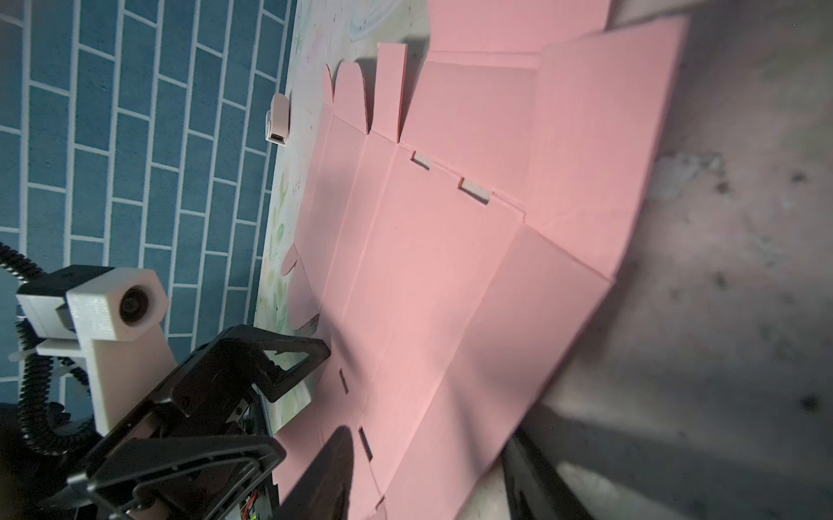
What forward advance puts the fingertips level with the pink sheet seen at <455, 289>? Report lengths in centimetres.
3.8 centimeters.
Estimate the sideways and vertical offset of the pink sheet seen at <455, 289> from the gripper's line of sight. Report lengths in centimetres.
1.4 centimeters right, then 3.0 centimeters up.
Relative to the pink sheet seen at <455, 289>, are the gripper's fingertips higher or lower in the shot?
Lower.
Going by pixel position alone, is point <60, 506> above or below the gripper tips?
Below.
